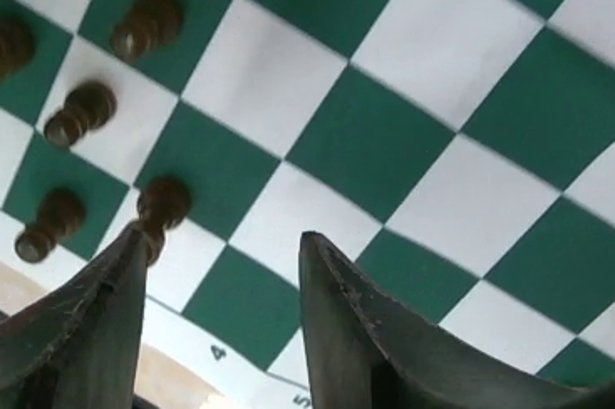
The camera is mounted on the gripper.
**To look directly at the dark brown rook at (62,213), should a person facing the camera head-on turn right or left?**
right

**Sliding the camera sideways to centre the dark brown rook, which way should it move, left or right?**
left

